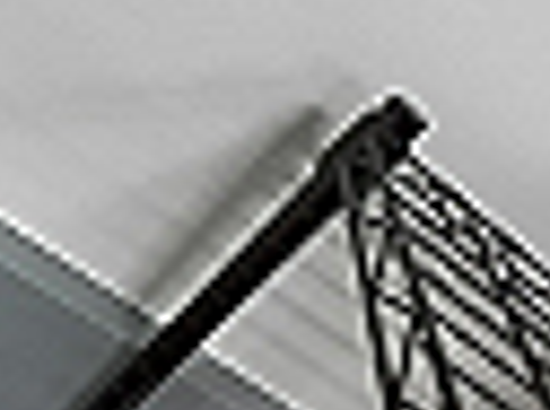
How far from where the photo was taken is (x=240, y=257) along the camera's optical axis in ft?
1.52

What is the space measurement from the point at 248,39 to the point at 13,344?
0.26 metres

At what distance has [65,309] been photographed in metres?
0.50

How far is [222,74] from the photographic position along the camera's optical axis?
46.9 centimetres

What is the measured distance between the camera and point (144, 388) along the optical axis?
49.3 cm

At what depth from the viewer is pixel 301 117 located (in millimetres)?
483

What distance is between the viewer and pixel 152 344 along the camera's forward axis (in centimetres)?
49.0

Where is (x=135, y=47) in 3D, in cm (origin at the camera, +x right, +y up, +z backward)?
(-8.3, 9.3, -46.1)

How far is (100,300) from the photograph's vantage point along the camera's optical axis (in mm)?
522

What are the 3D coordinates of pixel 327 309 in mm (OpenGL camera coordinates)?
(36, -73, -544)

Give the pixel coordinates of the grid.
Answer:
(528, 379)

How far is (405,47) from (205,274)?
0.20 metres

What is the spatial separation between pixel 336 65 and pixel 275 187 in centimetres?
8.7

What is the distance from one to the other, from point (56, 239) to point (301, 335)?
0.594 feet

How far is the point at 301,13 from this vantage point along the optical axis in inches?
17.92
